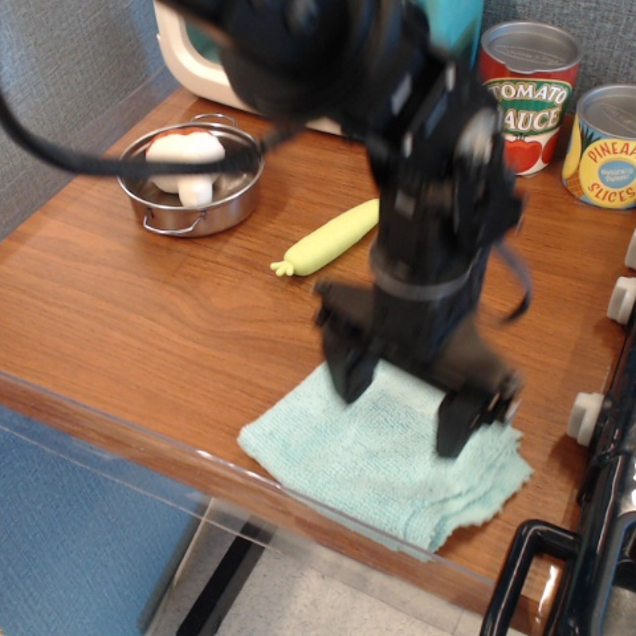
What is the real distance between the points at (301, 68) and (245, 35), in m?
0.02
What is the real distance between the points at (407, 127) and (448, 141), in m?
0.02
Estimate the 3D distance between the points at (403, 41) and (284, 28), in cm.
5.0
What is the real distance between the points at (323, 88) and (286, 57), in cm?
1.4
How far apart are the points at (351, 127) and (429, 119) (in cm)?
2.6
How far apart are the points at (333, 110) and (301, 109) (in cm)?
0.8
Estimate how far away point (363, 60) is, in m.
0.20
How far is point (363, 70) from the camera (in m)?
0.19
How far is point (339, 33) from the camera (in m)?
0.19
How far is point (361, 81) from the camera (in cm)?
19.0
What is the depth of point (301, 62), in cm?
18.5
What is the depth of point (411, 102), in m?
0.23
